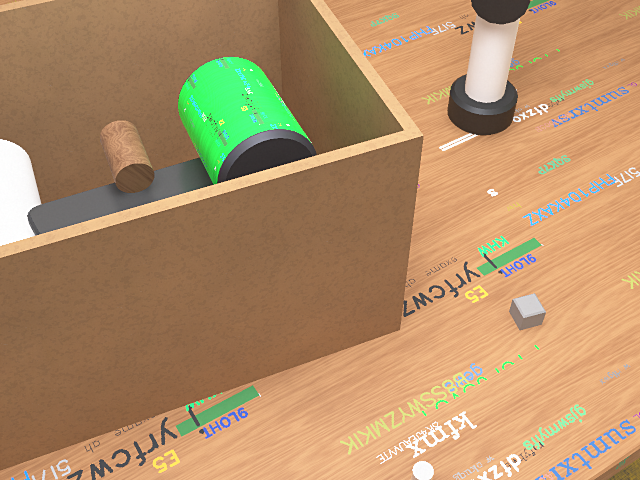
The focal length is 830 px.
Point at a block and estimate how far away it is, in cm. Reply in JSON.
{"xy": [527, 311], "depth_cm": 69.3}
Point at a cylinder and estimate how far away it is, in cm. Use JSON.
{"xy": [126, 156], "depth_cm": 59.2}
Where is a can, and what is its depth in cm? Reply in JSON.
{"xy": [239, 120], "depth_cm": 56.4}
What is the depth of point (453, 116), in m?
0.869
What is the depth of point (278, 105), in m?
0.586
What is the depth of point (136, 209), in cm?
49.8
